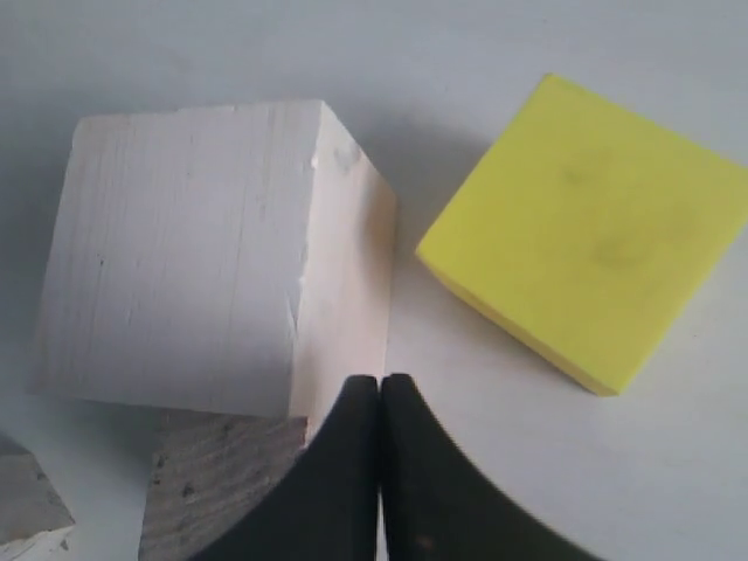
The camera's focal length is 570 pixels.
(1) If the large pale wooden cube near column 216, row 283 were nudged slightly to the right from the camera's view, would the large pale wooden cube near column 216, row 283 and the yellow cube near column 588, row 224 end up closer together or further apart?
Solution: closer together
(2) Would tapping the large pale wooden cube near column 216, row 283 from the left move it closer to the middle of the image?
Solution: yes
